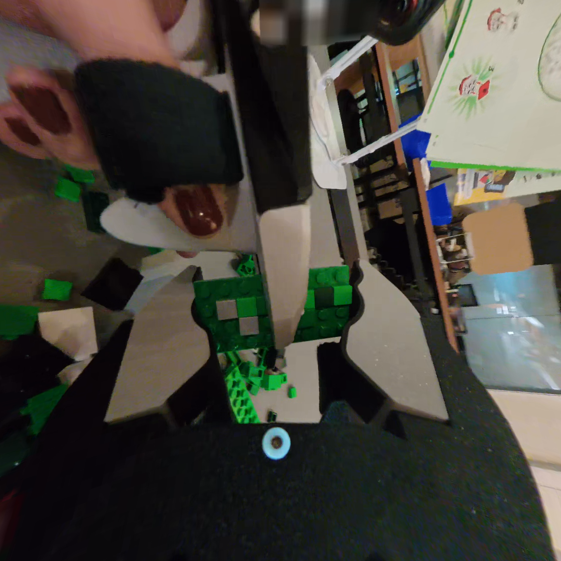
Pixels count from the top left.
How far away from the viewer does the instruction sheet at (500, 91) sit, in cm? 23.1 cm
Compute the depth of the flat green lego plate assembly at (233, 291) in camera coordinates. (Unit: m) 0.096 m
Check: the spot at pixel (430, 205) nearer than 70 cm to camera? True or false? false
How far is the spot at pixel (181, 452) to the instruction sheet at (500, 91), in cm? 37.2 cm
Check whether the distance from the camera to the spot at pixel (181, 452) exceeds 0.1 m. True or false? false
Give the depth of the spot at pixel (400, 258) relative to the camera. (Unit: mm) 1544 mm
